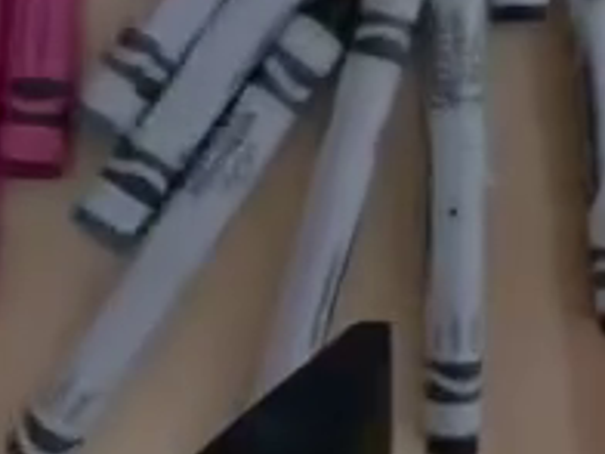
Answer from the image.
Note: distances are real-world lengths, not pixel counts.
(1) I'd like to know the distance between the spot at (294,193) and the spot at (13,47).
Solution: They're about 1.7in apart.
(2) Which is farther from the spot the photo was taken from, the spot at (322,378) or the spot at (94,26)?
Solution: That would be the spot at (94,26).
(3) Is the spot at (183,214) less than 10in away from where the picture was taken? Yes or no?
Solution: yes
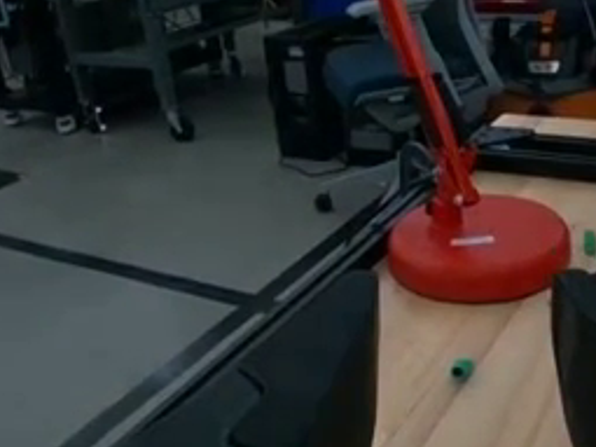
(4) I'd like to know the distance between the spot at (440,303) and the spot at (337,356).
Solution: They're about 19.5in apart.
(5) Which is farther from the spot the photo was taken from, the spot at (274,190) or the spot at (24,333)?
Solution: That would be the spot at (274,190).
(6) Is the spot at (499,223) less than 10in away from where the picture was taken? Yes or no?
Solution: no
